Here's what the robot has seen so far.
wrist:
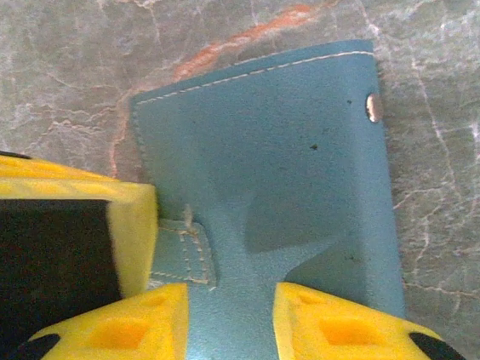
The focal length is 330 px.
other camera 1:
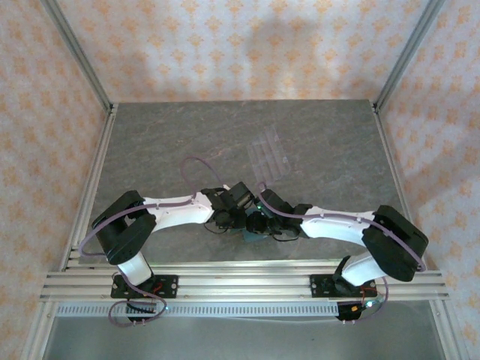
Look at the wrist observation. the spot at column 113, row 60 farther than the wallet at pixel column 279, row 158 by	51mm
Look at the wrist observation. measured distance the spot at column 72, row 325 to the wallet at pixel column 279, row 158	58mm
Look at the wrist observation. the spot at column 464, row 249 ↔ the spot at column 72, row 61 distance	162mm
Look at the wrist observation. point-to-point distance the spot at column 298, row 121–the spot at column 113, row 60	93mm
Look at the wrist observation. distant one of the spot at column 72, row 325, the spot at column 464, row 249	The spot at column 464, row 249
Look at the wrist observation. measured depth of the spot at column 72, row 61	145mm
